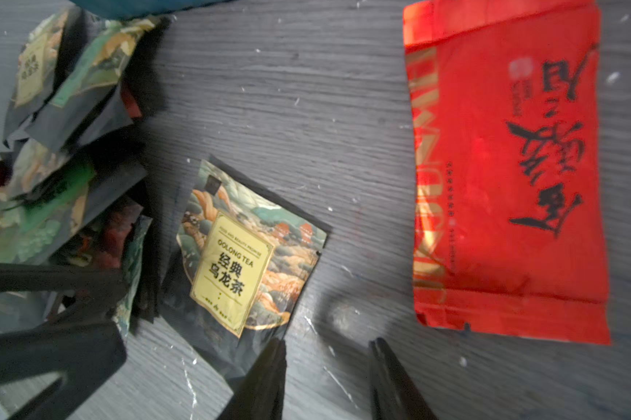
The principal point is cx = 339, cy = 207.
<question>where's the yellow label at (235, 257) relative to the fingertips? xyz in millimeters, axes x right, y forward, z up</question>
<answer>-49, 27, 28</answer>
